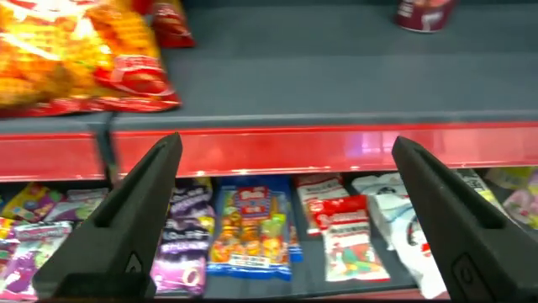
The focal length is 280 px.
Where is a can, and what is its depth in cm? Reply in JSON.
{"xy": [423, 15], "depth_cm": 33.0}
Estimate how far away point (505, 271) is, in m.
0.068
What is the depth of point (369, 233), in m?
0.537
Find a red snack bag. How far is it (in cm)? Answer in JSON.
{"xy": [340, 214], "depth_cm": 55.2}
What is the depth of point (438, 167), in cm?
11.1
